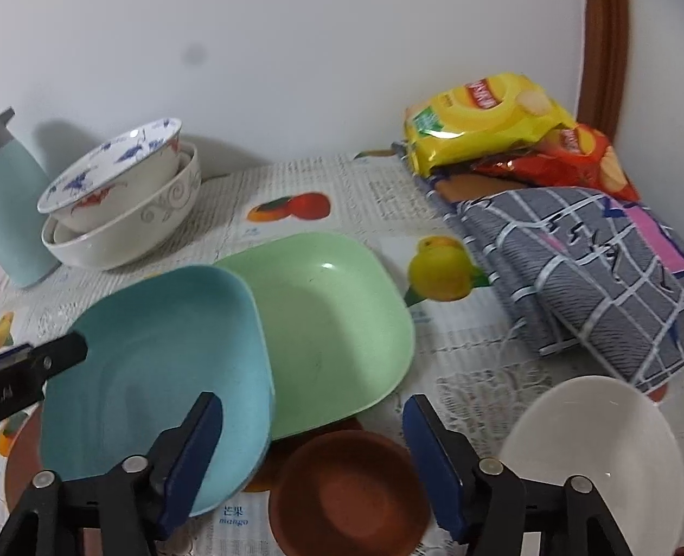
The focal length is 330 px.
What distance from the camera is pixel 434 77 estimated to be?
0.371 metres

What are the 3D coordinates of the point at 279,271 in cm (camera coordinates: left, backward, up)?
(4.7, -25.1, 0.5)

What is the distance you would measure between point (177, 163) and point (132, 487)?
318 millimetres

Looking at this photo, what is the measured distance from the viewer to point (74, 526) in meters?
0.045

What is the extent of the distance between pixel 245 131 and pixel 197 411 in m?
0.382

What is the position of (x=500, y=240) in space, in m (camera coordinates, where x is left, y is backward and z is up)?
(-0.109, -0.211, 0.028)

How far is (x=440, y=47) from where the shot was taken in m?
0.343

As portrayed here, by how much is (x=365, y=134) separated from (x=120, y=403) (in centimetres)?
40.3

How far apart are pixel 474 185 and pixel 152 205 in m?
0.305

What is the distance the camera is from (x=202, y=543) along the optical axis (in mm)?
124

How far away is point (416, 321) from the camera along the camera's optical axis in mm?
222

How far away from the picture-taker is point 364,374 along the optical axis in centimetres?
19.6

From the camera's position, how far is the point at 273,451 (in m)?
0.160

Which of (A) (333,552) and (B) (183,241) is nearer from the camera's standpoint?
(A) (333,552)

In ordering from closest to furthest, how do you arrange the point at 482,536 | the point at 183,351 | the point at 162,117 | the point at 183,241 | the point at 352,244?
the point at 482,536
the point at 183,351
the point at 352,244
the point at 183,241
the point at 162,117

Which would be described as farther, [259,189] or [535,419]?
[259,189]

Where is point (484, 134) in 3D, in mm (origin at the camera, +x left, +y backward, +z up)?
(-140, -285, 142)

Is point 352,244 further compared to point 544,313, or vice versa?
point 352,244

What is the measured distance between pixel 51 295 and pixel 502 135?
0.508 metres

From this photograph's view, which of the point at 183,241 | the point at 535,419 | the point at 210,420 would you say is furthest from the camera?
the point at 183,241

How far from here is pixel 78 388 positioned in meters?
0.148

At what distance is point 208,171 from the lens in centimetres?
40.9

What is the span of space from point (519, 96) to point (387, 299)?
257 mm
